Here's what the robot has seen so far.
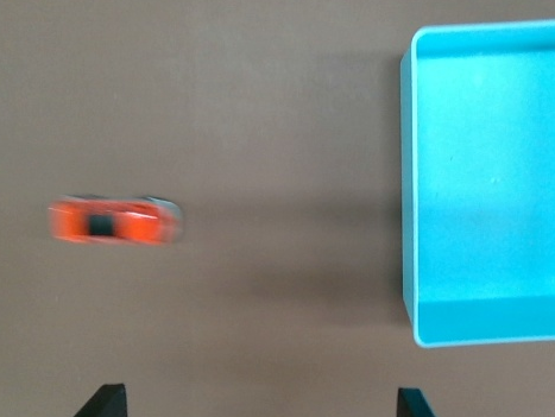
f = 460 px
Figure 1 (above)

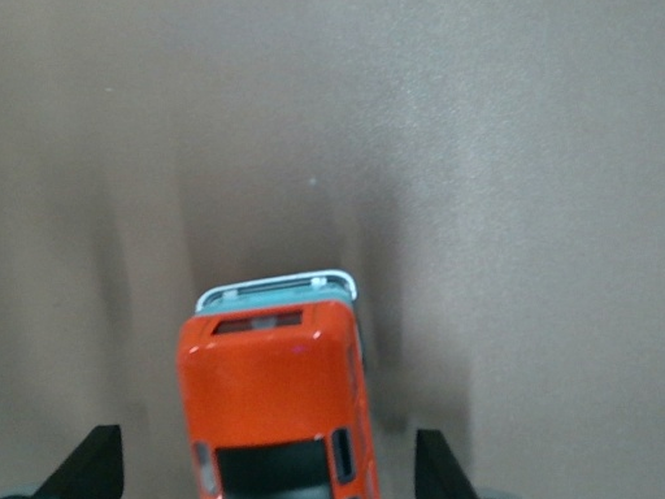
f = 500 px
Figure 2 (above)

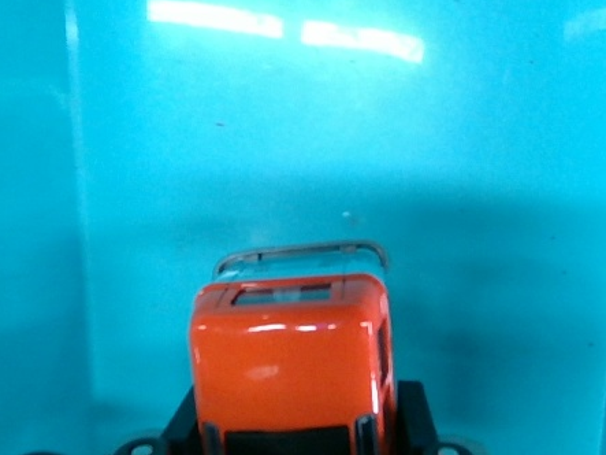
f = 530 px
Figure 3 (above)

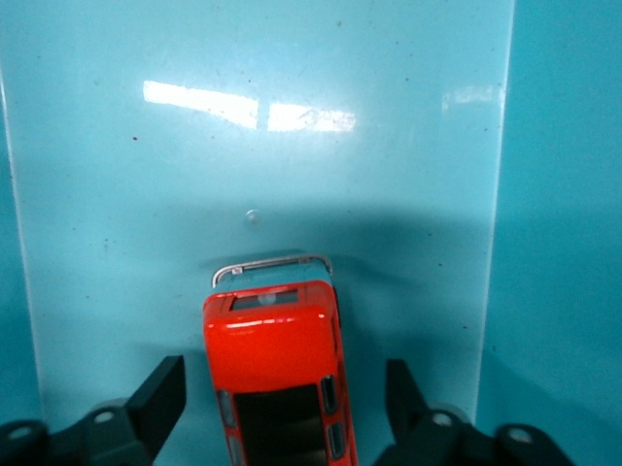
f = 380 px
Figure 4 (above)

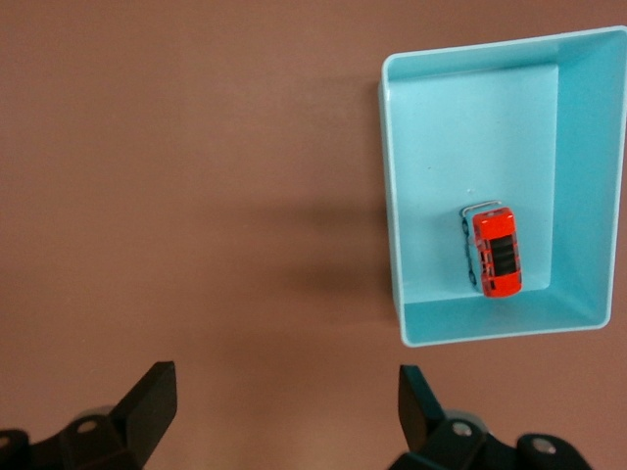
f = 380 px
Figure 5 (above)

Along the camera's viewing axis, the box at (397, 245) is 421 mm out.
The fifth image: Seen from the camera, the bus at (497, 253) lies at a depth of 466 mm.
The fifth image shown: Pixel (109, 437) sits 103 mm from the camera.
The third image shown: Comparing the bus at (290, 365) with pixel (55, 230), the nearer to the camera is the bus at (290, 365).
